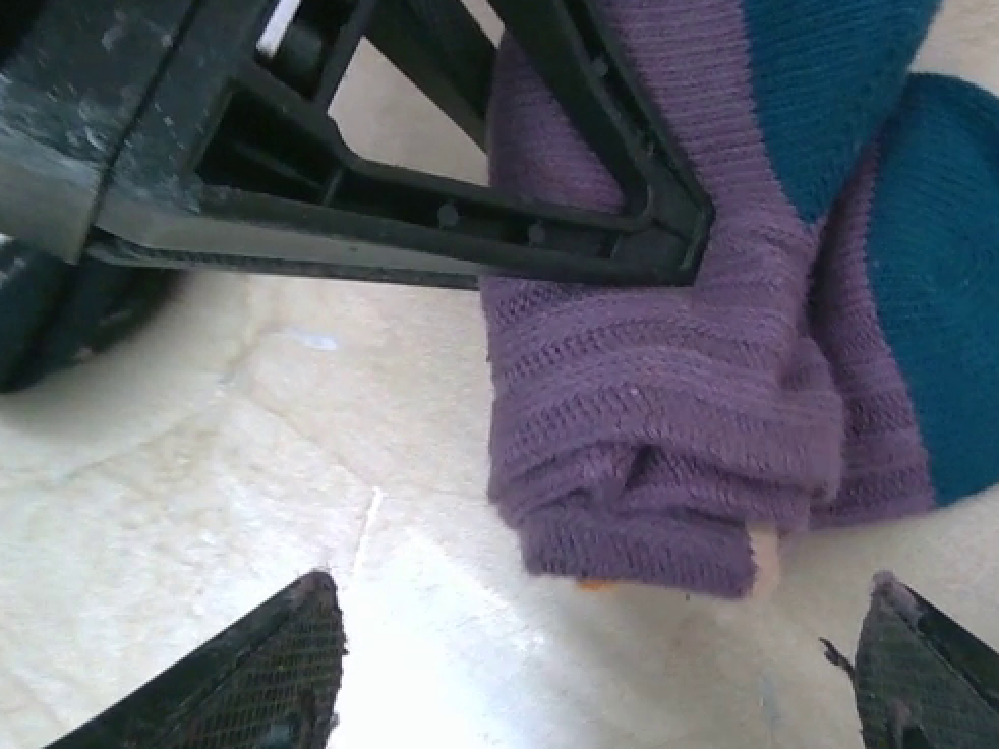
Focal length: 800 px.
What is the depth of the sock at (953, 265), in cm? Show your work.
Real size ≈ 7.3 cm
Edges: (953, 80), (953, 501)
Size in pixels = 501 − 80 = 421 px
Depth = focal length × real size / size in pixels = 800 × 7.3 / 421 = 13.9 cm
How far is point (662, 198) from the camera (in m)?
0.121
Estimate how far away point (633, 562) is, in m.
0.104
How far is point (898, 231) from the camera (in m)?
0.134
